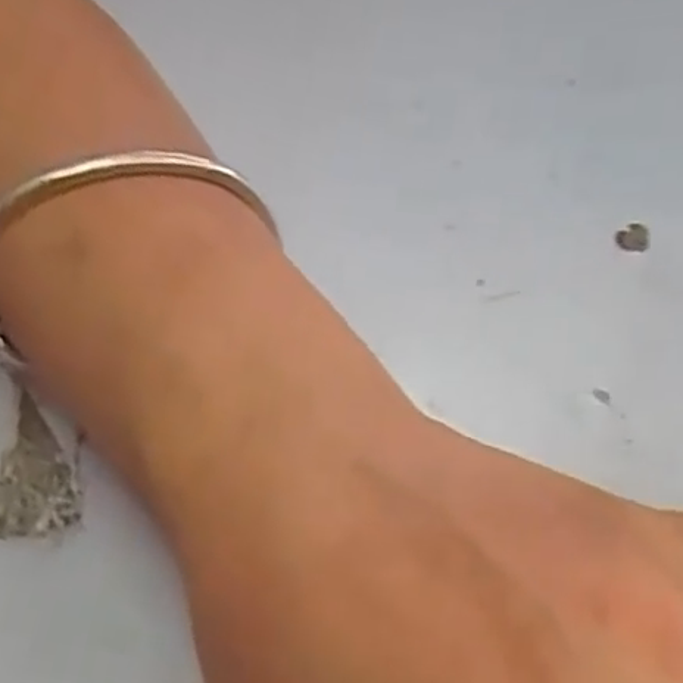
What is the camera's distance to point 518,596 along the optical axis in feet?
0.46

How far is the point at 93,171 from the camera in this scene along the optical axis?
0.19 m

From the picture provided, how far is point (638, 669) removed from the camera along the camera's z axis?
13.1 centimetres

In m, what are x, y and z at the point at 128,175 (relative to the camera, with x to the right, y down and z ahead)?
(-0.044, -0.035, 0.191)

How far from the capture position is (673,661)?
0.13 metres

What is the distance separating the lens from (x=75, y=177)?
0.19m

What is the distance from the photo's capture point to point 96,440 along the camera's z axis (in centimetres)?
17.9

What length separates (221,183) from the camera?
20.2 cm

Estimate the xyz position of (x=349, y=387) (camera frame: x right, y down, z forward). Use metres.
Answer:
(0.002, 0.009, 0.172)

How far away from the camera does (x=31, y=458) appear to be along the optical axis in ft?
0.73

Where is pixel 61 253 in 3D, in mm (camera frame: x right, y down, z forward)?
(-56, -18, 185)

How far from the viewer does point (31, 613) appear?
203 millimetres
